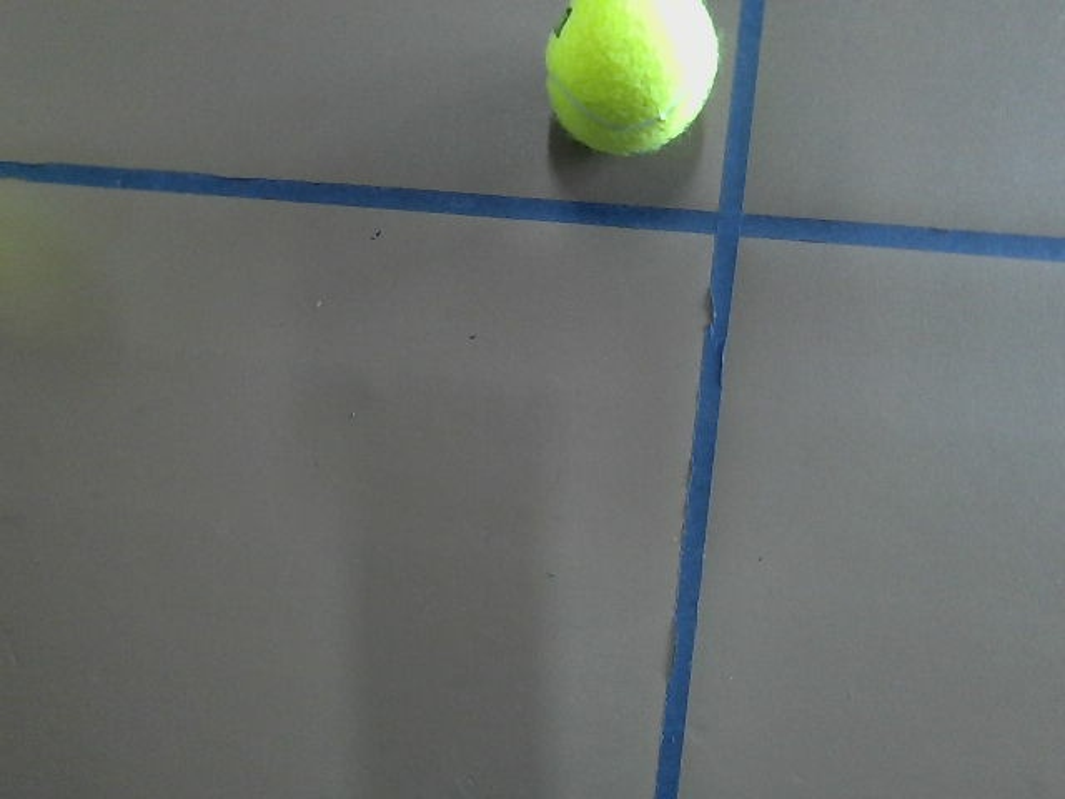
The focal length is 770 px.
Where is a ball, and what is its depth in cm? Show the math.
Location: (629, 62)
Edge pixels: (548, 77), (714, 77)
Apparent size = 714 - 548 = 166 px
Real size ~ 6.4 cm
Distance = focal length * real size / apparent size = 770 * 6.4 / 166 = 29.7 cm
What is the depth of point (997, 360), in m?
0.330
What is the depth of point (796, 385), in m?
0.339
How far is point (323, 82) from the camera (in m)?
0.356
